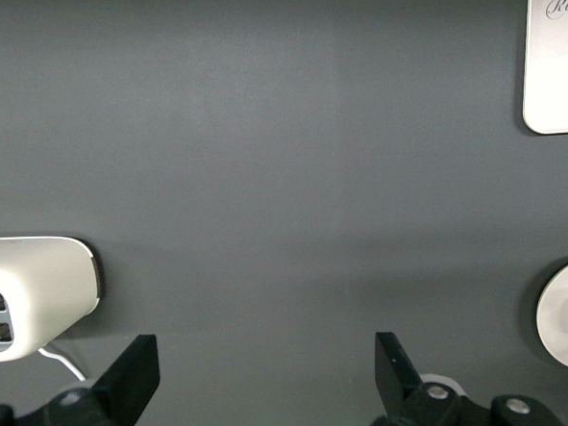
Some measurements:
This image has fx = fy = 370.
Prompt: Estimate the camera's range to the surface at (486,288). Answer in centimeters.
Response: 58.5 cm

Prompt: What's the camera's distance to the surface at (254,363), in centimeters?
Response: 62.9 cm

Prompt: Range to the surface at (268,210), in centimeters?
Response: 58.2 cm

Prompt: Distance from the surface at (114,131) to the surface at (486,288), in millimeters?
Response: 633 mm

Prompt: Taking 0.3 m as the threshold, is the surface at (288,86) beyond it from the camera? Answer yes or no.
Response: Yes

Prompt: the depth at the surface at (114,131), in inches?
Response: 22.6 in

